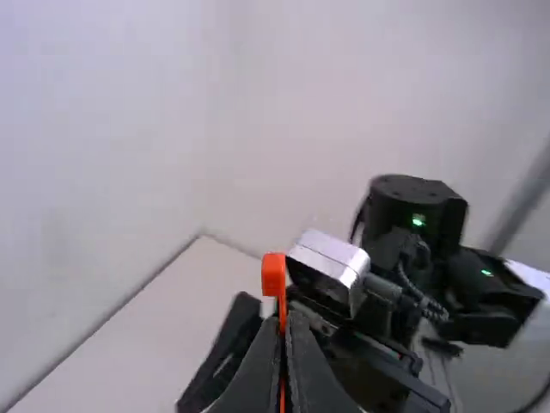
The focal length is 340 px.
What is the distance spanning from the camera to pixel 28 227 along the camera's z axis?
0.450 m

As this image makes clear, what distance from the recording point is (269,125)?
93.2 cm

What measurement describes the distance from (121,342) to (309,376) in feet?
2.394

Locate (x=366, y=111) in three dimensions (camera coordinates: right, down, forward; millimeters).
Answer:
(214, -250, 854)

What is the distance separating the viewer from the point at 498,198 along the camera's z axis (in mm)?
846

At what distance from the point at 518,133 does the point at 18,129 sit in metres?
0.956

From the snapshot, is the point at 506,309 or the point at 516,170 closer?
the point at 506,309

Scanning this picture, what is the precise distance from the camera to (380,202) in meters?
0.246

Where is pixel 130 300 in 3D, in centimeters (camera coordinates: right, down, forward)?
(-35.7, 21.3, 78.2)

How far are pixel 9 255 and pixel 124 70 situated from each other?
1.019 ft

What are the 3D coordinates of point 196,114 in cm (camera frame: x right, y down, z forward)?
(-20.4, -22.6, 79.2)

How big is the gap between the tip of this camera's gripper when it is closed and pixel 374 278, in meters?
0.102

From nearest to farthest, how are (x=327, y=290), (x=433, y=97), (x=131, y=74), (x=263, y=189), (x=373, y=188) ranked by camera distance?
(x=327, y=290)
(x=373, y=188)
(x=131, y=74)
(x=433, y=97)
(x=263, y=189)

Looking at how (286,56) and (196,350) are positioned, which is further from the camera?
(286,56)

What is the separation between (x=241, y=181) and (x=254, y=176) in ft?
0.145

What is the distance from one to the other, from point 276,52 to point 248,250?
59.5 cm

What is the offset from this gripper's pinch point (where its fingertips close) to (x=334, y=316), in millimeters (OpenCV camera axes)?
(34, 35, 124)

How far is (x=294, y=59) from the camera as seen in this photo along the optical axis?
2.801ft

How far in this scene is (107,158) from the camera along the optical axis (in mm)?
555

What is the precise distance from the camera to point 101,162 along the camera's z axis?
54.3 cm

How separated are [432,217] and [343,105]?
26.86 inches

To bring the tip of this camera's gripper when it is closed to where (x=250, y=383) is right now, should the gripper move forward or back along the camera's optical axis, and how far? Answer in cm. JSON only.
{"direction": "back", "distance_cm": 3.6}

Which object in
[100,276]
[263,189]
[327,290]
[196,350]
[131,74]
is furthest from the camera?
[263,189]

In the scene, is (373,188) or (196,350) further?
(196,350)

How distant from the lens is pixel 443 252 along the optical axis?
263 millimetres

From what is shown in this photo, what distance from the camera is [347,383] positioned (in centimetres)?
20.0

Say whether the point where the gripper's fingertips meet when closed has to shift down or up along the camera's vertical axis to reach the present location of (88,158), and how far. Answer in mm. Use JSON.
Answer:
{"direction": "up", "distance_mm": 113}
